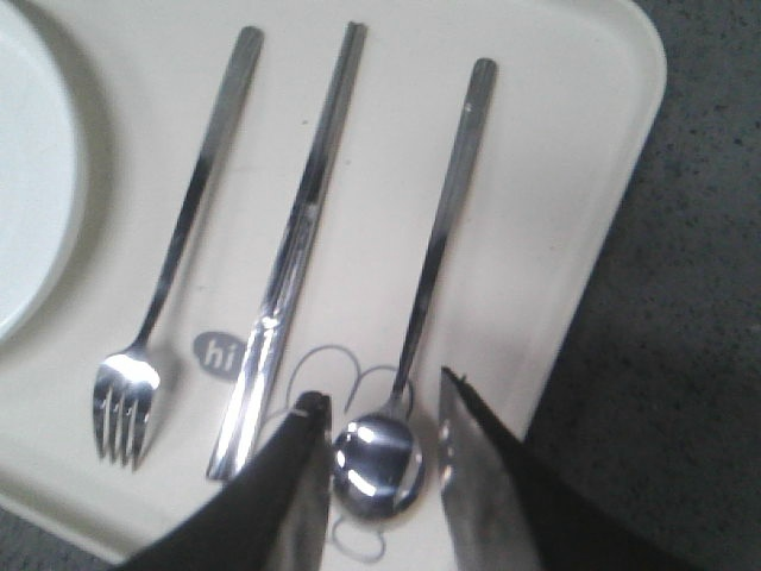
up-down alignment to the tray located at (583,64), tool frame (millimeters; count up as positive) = 66
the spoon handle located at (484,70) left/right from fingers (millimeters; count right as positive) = 38
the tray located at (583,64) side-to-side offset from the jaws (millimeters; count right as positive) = 75
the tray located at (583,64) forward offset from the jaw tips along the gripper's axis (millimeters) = 141
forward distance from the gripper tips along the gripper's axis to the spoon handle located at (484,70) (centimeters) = 14.4
